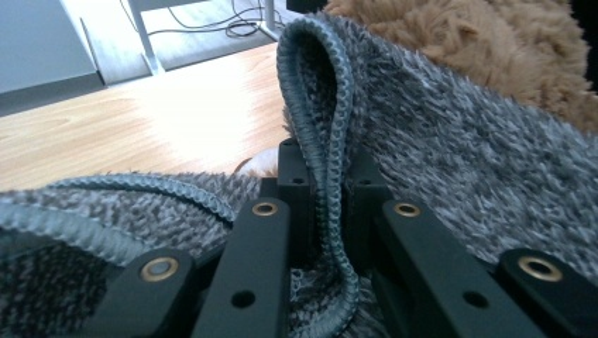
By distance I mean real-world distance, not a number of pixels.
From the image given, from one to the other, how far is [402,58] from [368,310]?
89 millimetres

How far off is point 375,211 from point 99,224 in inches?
3.06

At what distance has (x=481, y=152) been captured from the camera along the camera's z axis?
0.117m

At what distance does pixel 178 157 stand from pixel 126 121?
0.083 m

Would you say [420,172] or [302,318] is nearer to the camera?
[302,318]

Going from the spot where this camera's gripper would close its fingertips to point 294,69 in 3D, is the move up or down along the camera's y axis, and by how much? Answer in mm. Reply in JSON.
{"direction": "up", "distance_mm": 26}

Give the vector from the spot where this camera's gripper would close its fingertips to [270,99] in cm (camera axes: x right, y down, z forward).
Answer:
(-3.7, -7.2, 22.9)

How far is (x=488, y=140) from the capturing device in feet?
0.387

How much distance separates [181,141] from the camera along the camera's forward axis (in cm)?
28.4

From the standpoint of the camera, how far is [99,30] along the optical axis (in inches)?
75.17

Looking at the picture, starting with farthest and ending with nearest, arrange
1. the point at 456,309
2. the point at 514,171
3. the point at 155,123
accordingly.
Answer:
the point at 155,123
the point at 514,171
the point at 456,309

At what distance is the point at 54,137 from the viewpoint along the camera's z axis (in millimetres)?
287

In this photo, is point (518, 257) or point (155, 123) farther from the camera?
point (155, 123)

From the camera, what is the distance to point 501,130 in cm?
11.7

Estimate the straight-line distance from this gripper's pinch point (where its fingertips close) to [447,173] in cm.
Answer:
5.5

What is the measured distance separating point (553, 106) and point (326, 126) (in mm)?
122

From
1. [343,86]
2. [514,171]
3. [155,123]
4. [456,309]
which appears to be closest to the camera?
[456,309]

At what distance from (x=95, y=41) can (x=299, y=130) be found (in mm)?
2227

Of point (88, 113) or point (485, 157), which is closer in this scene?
point (485, 157)

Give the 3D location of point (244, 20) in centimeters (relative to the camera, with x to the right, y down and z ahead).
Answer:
(-36.4, -99.6, 203.8)

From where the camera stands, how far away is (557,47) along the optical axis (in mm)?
159

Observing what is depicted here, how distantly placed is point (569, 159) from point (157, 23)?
2349mm

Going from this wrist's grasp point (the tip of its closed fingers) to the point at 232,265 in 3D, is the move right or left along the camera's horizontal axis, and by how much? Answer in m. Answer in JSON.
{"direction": "left", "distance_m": 0.018}

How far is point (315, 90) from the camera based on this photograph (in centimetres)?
9.7

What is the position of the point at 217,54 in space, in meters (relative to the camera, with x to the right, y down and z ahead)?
(-0.460, -0.653, 1.731)

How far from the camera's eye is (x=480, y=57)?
147mm

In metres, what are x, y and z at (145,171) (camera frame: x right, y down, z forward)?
(-0.129, 0.002, 0.258)
